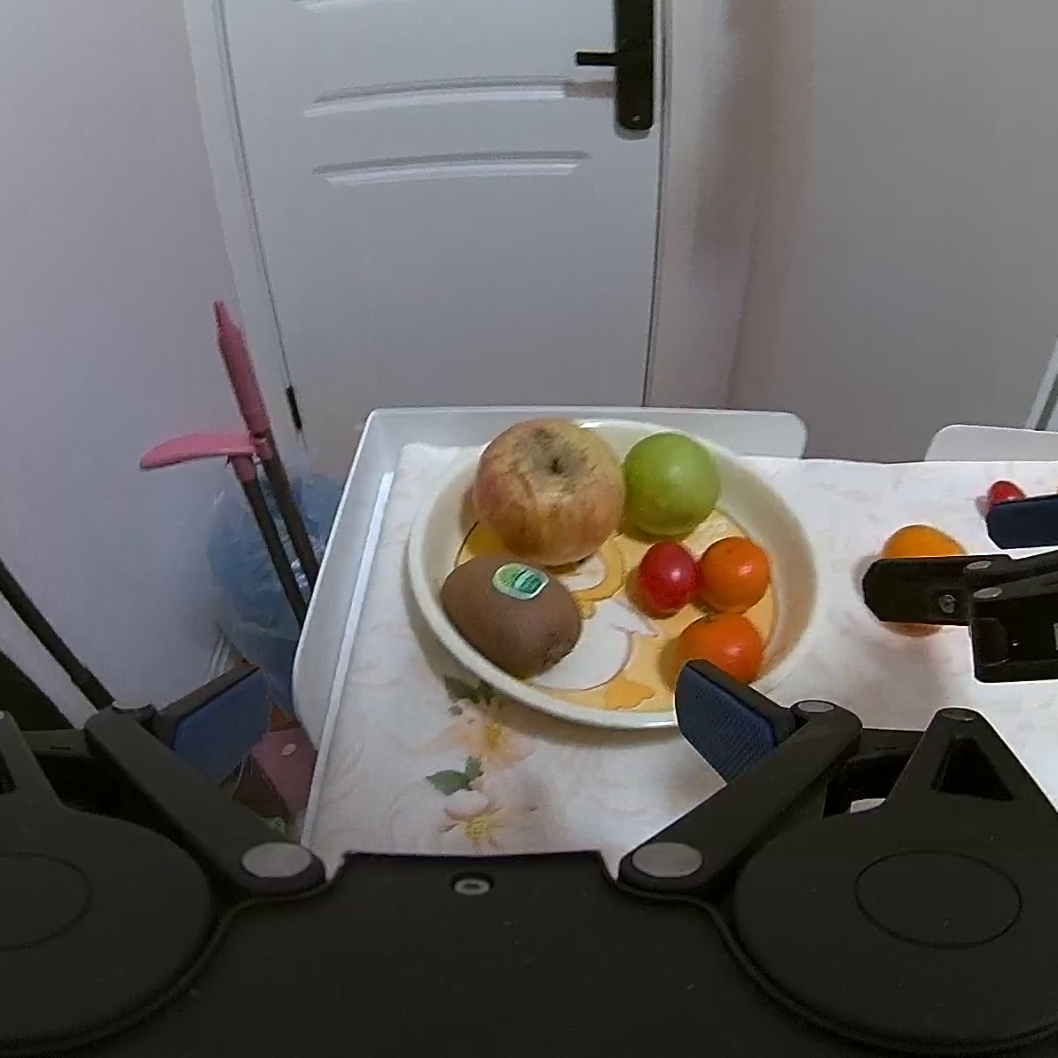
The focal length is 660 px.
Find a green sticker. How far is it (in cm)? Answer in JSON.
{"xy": [513, 579], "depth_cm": 27.0}
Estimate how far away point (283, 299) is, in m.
1.218
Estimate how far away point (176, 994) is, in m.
0.041
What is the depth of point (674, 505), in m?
0.315
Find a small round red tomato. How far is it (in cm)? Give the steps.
Pixel: (666, 576)
Edges: (648, 614), (682, 546)
Span in the image = sqrt((682 - 648)^2 + (614 - 546)^2) = 76 px
Physical span ≈ 3.5 cm
Depth = focal length * physical span / span in the image = 660 * 3.5 / 76 = 30.4 cm
